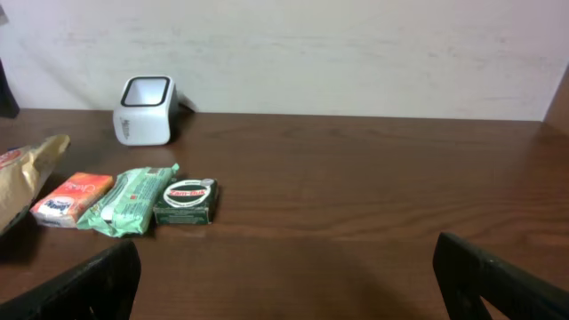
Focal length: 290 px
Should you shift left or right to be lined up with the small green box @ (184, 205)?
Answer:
Left.
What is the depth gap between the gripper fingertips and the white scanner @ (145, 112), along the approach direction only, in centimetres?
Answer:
37.8 cm.
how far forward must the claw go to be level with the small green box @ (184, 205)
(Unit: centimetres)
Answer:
20.0 cm.
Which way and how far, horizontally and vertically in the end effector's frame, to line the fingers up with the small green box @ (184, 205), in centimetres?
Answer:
11.1 cm left and 11.1 cm down.
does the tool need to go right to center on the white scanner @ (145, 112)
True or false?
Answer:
False.
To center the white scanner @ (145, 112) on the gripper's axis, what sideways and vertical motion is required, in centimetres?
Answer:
22.3 cm left and 5.3 cm down.
